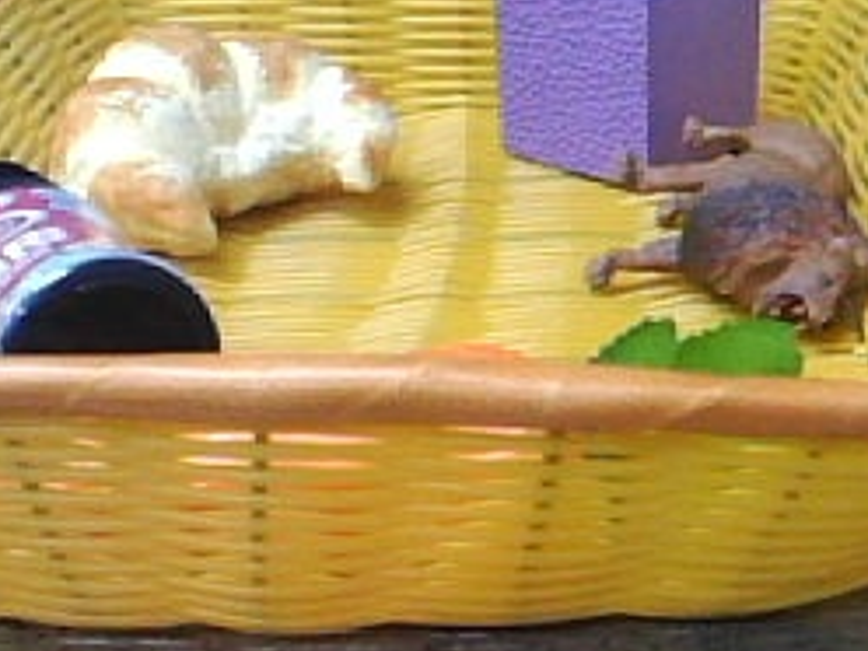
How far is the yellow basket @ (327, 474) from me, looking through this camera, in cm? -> 26.6 centimetres
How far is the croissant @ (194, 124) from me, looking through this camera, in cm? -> 48.7 centimetres
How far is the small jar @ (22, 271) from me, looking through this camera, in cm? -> 34.7 centimetres
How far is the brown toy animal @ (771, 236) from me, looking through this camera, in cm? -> 42.5 centimetres
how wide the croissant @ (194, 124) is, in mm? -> 54 millimetres
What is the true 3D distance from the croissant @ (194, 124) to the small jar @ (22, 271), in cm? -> 15.1 centimetres
